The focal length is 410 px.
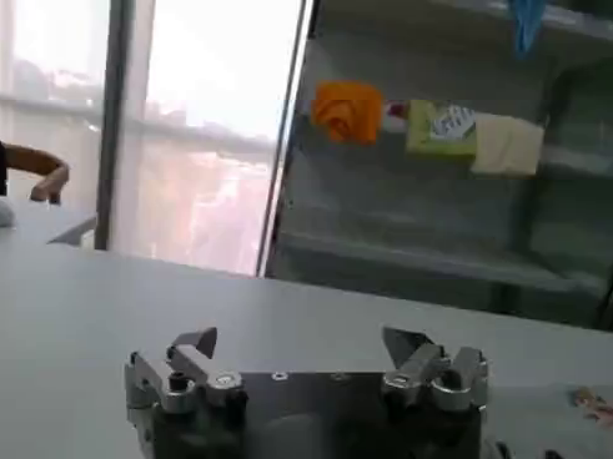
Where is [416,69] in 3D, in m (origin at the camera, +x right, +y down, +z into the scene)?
(0.385, -0.565, 1.485)

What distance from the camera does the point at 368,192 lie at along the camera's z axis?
1548 mm

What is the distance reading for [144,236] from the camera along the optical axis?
1749mm

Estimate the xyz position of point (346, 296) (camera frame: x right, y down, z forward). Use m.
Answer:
(0.059, 0.100, 0.621)

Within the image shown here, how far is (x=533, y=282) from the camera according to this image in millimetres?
1264

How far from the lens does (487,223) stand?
63.52 inches

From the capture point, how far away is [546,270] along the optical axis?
4.530 ft

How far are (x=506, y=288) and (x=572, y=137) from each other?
1.897ft

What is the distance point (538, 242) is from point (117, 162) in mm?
1665

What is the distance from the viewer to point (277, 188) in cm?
104.3

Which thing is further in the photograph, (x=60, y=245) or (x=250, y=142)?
(x=250, y=142)

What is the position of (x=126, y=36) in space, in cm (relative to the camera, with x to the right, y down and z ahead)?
(-70.6, -75.7, 157.1)

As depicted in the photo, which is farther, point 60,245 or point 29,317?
point 60,245

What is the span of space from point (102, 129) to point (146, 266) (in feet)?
4.29

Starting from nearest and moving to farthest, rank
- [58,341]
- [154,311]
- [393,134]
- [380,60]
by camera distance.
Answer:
[58,341] < [154,311] < [393,134] < [380,60]

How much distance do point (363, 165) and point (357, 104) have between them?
1.450ft

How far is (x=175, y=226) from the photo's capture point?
1.74 meters

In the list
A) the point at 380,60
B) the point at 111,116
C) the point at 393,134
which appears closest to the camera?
the point at 393,134

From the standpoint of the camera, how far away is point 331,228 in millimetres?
1290

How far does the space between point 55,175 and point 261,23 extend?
0.93 metres

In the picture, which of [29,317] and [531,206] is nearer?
[29,317]

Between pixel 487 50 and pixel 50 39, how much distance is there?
1652 millimetres

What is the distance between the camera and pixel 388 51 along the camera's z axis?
146.1cm
